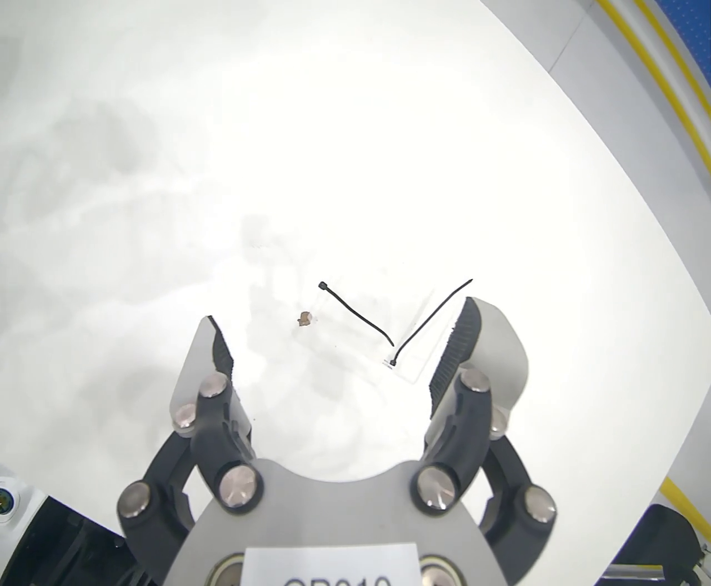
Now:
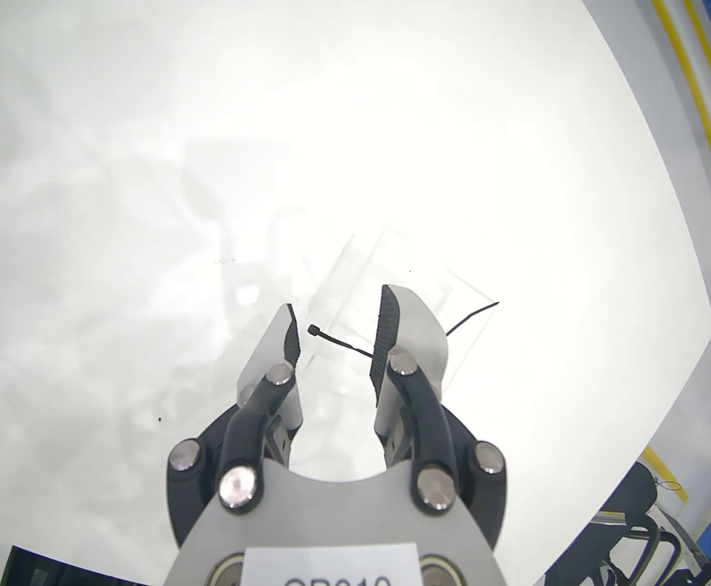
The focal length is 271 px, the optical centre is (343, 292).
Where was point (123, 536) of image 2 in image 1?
hidden
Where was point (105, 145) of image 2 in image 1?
[186, 163]
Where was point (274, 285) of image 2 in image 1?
[294, 268]
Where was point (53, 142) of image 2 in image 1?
[150, 159]
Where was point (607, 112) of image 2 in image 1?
[571, 144]
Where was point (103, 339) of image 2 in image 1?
[163, 300]
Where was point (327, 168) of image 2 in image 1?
[337, 184]
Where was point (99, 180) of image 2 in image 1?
[178, 186]
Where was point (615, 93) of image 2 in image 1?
[576, 129]
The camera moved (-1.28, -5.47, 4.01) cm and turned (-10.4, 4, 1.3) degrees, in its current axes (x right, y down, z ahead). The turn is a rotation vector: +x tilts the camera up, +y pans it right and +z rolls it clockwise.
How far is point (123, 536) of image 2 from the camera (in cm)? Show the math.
Match in image 1: hidden, so can't triangulate
Depth ≈ 17.9 cm
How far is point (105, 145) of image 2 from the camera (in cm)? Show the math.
Match in image 1: (186, 163)
Lens distortion: too large to triangulate
Depth ≈ 13.8 cm
